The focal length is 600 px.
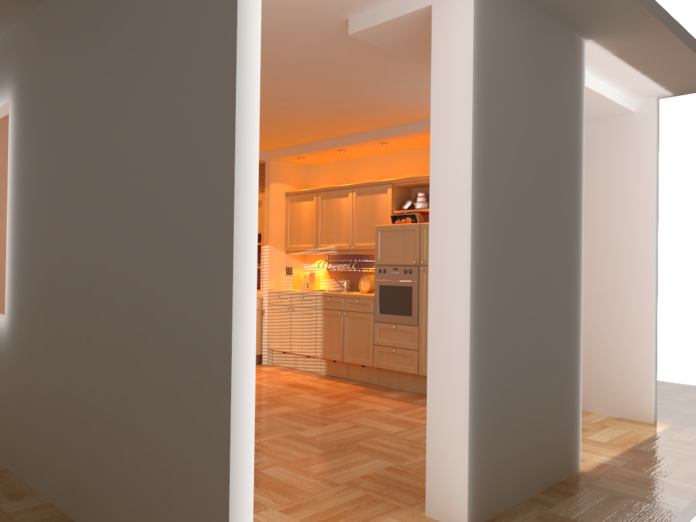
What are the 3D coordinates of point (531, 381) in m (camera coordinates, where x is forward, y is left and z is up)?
(3.32, -1.01, -0.66)

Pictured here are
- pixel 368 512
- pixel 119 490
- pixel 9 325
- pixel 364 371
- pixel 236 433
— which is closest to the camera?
pixel 236 433

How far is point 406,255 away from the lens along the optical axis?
6.07 meters

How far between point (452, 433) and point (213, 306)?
146 centimetres

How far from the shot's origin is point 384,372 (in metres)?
6.35

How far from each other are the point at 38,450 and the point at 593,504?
3.02 metres

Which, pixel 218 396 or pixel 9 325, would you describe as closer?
pixel 218 396

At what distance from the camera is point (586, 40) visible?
379 centimetres

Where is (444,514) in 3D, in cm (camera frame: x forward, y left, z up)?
(297, -48, -125)

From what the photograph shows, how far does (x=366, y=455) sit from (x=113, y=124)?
103 inches

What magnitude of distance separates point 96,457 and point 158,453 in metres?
0.59

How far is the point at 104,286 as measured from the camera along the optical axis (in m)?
2.74

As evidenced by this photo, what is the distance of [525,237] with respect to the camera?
3.27 metres

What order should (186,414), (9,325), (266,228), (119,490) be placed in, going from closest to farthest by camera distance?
1. (186,414)
2. (119,490)
3. (9,325)
4. (266,228)

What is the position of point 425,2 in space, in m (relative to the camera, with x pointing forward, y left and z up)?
(3.11, -0.40, 1.33)

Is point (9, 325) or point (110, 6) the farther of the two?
point (9, 325)

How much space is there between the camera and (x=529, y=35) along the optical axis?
3294 millimetres

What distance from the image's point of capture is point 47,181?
3270 millimetres

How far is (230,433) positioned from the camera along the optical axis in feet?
6.64

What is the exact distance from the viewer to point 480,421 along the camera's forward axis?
296cm

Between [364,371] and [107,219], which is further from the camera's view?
[364,371]

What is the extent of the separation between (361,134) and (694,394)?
4383mm

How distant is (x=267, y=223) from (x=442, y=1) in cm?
493
